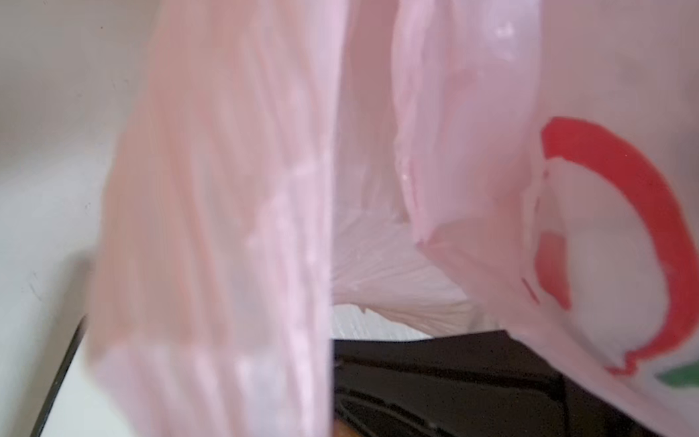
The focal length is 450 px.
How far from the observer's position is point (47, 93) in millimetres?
171

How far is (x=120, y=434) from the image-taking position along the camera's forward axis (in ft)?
0.605

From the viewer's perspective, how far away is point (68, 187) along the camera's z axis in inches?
6.99

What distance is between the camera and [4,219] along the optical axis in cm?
16.6

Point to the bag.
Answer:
(244, 323)

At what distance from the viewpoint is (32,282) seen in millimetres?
172

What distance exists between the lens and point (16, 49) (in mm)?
164

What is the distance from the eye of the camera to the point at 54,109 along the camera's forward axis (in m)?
0.173

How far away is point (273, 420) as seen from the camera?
0.083 metres
